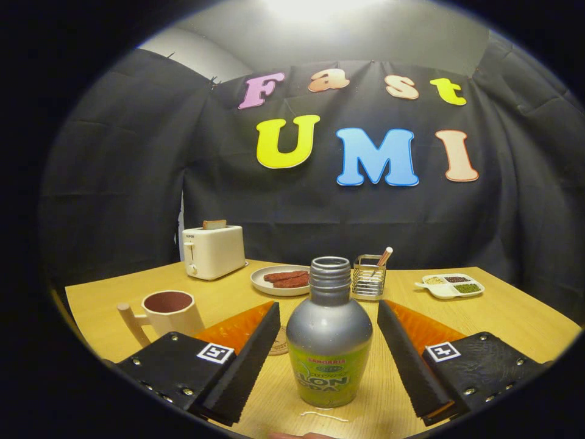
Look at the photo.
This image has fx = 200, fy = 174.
Along the camera's viewing axis, pixel x=382, y=208 is 69.0 cm out.
Measured from the camera, pixel x=376, y=143 is 70.7 cm away.
Pixel x=317, y=337 is at a depth of 10.7 cm.
